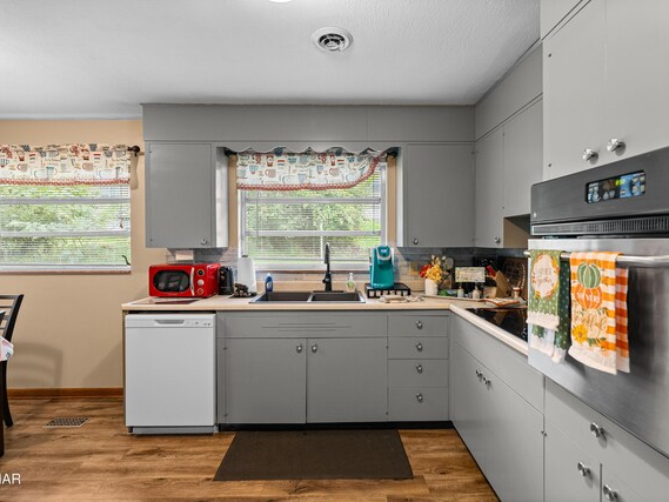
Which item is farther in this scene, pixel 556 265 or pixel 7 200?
pixel 7 200

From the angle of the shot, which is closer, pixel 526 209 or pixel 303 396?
pixel 526 209

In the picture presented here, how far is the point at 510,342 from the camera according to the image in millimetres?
1649

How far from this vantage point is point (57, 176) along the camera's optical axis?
131 inches

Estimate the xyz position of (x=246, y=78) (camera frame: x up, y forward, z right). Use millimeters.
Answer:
(1098, 2545, -559)

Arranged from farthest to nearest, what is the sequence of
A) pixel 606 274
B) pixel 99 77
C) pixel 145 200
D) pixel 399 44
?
pixel 145 200
pixel 99 77
pixel 399 44
pixel 606 274

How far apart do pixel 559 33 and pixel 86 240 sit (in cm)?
364

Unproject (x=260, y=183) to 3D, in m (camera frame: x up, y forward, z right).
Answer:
(0.55, 3.28, -0.61)

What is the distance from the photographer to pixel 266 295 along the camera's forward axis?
3.06 metres

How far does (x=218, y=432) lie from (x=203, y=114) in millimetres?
2244

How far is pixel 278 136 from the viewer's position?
2963mm

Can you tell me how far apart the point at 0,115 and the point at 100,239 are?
4.09 ft

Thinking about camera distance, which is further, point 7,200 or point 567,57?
point 7,200

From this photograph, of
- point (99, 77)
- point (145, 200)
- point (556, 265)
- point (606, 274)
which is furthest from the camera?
point (145, 200)

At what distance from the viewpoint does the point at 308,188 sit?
3276 millimetres

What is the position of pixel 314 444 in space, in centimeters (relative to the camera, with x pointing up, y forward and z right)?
(-121, 248, -12)

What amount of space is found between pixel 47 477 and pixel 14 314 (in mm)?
1174

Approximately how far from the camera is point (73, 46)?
2199 millimetres

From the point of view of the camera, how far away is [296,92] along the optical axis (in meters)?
2.75

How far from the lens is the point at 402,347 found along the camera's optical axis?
8.67ft

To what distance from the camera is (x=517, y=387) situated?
165cm

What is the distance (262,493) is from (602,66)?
7.48 ft

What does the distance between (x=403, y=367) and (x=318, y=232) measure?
1.33 meters
